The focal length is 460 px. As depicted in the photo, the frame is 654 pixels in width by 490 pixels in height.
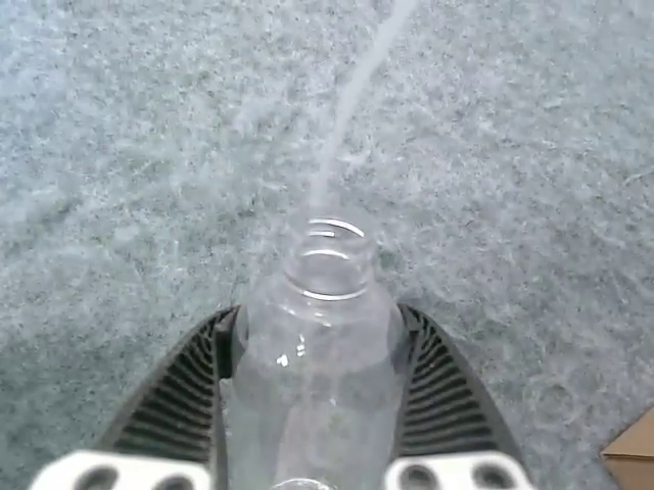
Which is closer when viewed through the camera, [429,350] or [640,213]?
[429,350]

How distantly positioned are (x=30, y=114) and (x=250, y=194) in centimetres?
11.1

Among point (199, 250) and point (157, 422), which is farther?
point (199, 250)

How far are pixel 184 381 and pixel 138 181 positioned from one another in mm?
146

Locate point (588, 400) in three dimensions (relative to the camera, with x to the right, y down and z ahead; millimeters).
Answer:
(114, 70, 209)

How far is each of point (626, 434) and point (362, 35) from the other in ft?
0.82

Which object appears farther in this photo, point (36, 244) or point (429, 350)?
point (36, 244)

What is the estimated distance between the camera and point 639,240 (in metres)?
0.25

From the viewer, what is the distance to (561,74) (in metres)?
0.30

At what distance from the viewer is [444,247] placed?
0.755 ft

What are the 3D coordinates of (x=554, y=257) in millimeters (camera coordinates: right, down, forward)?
(112, 6, 239)

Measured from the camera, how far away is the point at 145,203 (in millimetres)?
212

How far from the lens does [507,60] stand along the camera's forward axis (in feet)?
0.97

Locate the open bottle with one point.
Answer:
(323, 352)

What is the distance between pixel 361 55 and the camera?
276 millimetres

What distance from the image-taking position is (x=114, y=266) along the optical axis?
198mm

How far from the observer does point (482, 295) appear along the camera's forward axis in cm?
22.2

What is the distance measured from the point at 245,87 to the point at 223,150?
0.04 metres
